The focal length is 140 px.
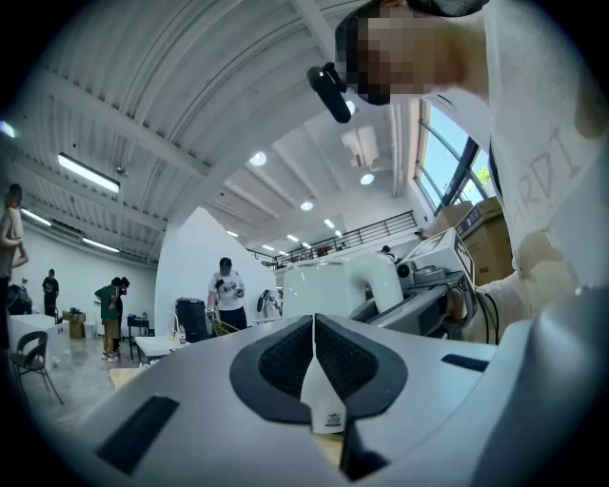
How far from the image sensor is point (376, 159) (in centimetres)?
480.4

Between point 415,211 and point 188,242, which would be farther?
point 415,211

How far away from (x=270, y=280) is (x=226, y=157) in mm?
5020

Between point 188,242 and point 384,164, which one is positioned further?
point 384,164

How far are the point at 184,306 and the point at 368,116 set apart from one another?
660.1 centimetres

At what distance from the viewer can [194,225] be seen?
301.7 cm

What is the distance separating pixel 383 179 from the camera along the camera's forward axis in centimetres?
621.7

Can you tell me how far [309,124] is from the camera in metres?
3.901

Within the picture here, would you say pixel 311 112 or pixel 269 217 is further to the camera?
pixel 269 217

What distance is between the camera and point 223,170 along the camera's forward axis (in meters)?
1.591

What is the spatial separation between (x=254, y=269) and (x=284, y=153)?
4540 mm

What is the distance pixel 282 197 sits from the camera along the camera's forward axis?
7340 millimetres

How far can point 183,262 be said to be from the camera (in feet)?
8.088

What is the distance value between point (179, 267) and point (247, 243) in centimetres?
724.2

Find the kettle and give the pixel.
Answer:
[318,285]

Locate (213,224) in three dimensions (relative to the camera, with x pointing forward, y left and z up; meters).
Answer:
(3.780, 2.769, 0.601)

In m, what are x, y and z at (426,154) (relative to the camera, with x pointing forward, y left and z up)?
(3.557, -4.033, 3.049)

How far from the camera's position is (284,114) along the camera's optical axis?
46.48 inches
